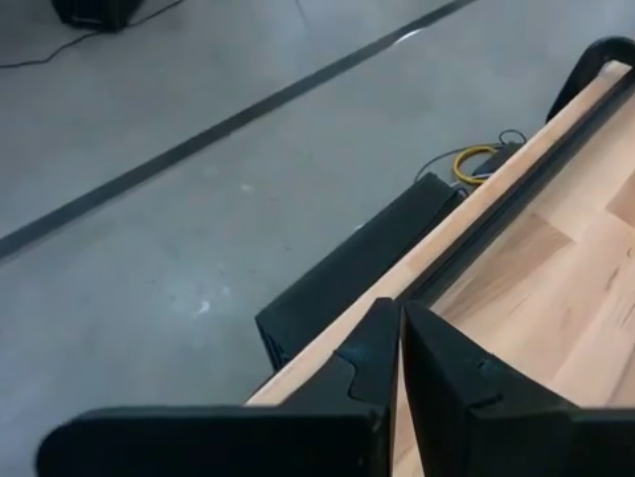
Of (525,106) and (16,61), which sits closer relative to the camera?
(525,106)

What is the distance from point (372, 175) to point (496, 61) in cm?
92.5

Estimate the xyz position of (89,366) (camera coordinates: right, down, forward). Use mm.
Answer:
(-588, 332, 1167)

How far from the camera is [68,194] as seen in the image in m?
1.493

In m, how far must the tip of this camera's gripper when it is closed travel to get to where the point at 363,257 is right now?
0.621

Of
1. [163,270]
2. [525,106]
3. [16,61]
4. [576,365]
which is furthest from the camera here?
[16,61]

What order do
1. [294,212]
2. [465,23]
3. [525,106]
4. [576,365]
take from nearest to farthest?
[576,365] < [294,212] < [525,106] < [465,23]

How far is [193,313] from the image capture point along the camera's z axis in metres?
1.239

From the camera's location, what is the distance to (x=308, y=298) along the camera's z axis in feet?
2.259

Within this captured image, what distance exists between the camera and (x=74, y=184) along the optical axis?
1514 mm

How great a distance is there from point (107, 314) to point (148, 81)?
1027 millimetres

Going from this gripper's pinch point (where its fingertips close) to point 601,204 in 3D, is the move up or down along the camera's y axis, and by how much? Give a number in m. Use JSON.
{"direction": "up", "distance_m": 0.051}

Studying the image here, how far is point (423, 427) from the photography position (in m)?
0.080

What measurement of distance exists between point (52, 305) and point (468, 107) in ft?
5.246

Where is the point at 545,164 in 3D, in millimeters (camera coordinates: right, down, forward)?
(212, -68, 379)

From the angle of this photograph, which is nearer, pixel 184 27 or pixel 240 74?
pixel 240 74

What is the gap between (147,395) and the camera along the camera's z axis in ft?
3.669

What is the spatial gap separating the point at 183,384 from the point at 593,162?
1057 mm

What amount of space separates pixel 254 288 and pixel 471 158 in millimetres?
923

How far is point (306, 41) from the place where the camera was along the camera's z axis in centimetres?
196.9

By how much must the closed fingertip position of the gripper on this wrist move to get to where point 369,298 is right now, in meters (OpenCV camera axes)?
(0.018, 0.025, 0.209)

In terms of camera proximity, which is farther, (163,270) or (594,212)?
(163,270)

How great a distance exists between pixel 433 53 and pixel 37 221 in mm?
1681

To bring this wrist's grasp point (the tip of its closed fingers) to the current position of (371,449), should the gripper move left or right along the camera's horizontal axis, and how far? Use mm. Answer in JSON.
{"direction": "left", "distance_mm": 17}

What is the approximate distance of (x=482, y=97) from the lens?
174.2 centimetres

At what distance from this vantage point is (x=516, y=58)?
1.888 m

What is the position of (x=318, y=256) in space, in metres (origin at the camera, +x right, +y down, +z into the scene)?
(0.006, 0.055, 1.333)
